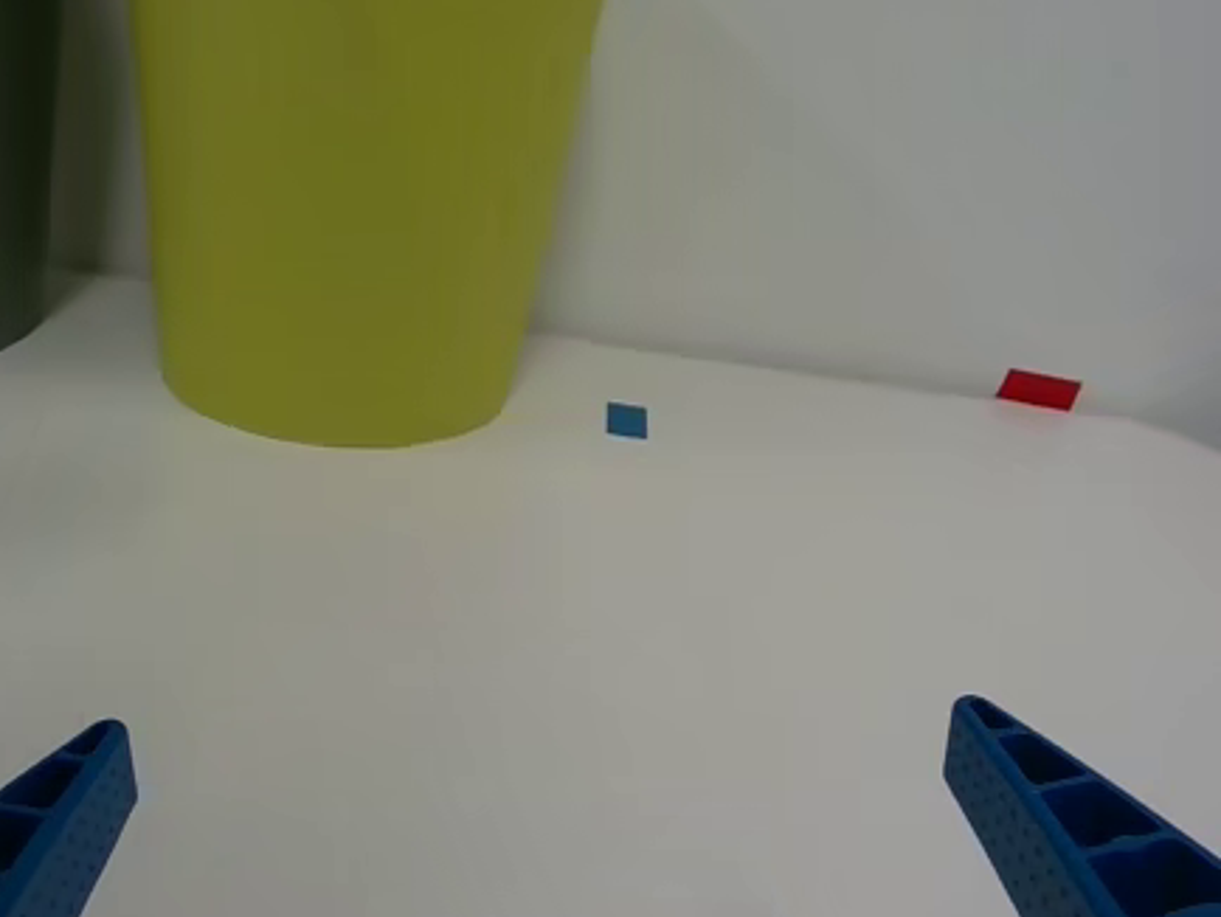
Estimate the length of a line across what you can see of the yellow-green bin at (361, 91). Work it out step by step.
True size ≈ 16.5 cm
Edge pixels: (138, 85), (564, 162)
Size in pixels = √((564 - 138)² + (162 - 85)²) = 433 px
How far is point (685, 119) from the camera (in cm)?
55.9
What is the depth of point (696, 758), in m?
0.302
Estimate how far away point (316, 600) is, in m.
0.343
